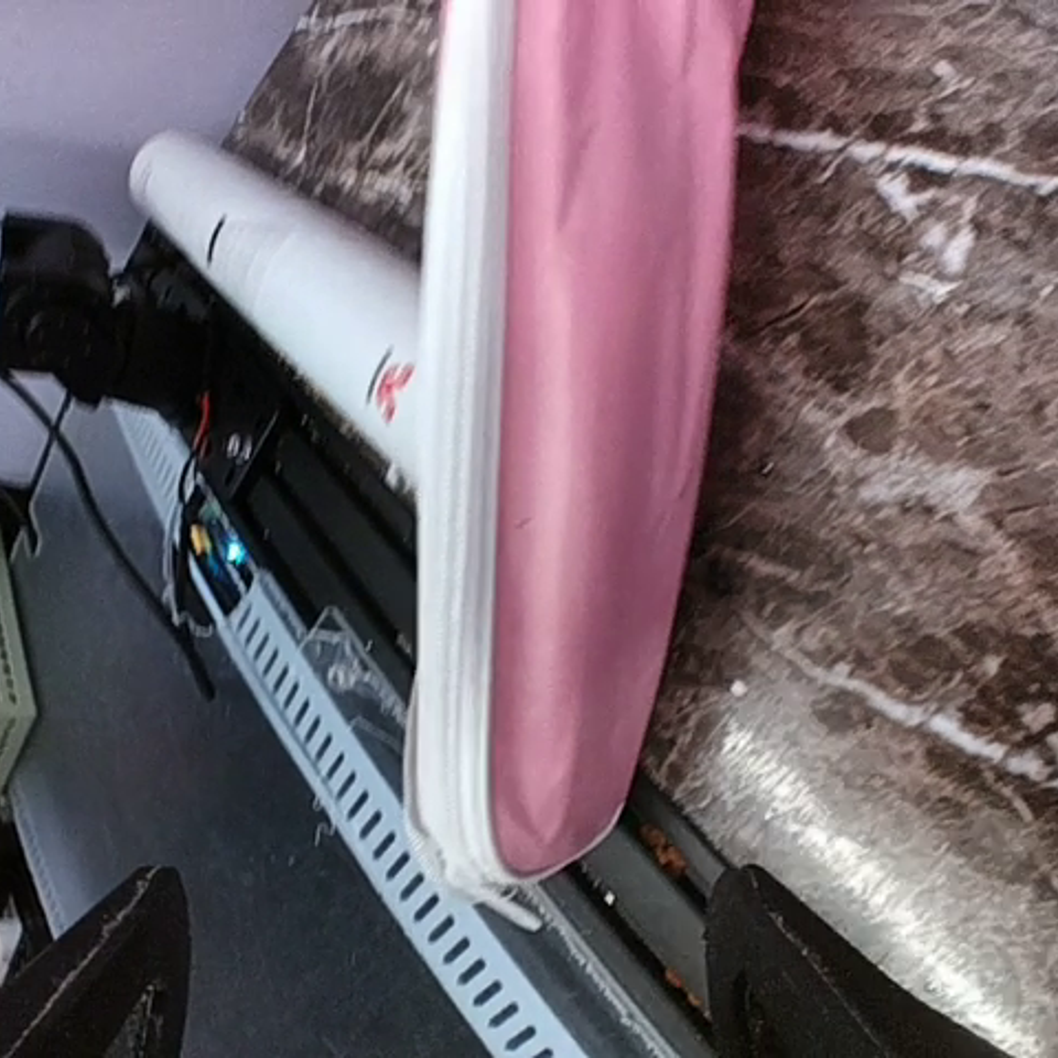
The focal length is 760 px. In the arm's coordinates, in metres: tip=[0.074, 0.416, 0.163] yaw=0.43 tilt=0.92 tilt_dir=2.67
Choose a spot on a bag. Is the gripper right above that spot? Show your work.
Bag: at (576, 263)
Spot straight below the gripper: (760, 787)
Gap right in the image ≈ -0.008 m
Gap up in the image ≈ 0.130 m
Image right, in the arm's axes = (cos(yaw), sin(yaw)) = (cos(0.43), sin(0.43)) = (0.909, 0.417)
Image up, in the arm's axes = (-sin(yaw), cos(yaw)) = (-0.417, 0.909)
Move = gap right × image right + gap up × image up = -0.008 × (0.909, 0.417) + 0.130 × (-0.417, 0.909) = (-0.061, 0.115) m
Target = tip + move = (0.074, 0.416) + (-0.061, 0.115) = (0.013, 0.531) m
Distance to move = √((-0.061)² + 0.115²) = 0.130 m
Lined up (within 0.02 m)? 0.130 ≥ 0.02, so no
